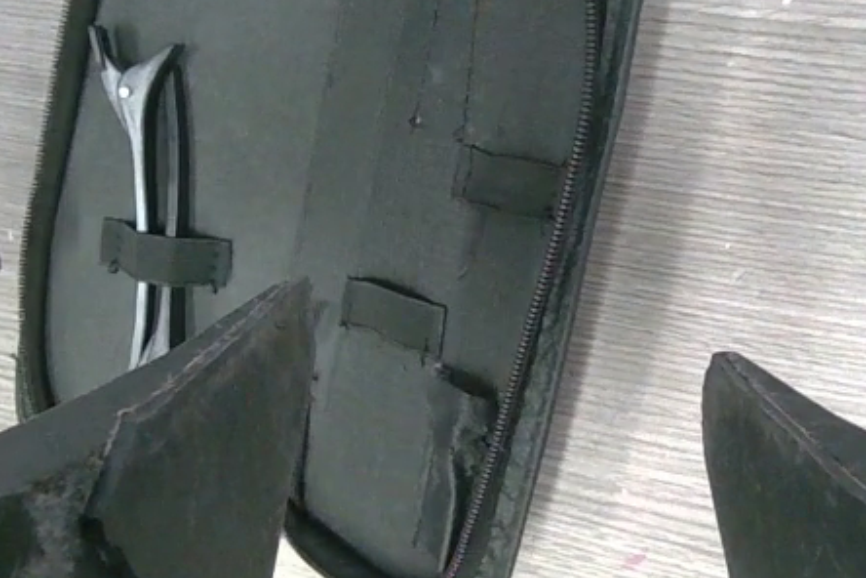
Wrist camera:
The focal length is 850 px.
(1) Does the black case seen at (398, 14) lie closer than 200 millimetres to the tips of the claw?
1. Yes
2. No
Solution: 1. Yes
